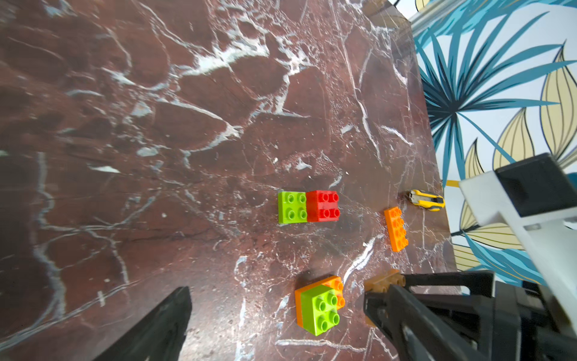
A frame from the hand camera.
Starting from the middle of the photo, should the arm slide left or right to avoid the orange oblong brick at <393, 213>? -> left
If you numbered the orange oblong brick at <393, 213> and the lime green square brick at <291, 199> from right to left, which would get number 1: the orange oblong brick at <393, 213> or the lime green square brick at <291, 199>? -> the orange oblong brick
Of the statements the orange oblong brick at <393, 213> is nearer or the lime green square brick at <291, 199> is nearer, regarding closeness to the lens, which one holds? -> the lime green square brick is nearer
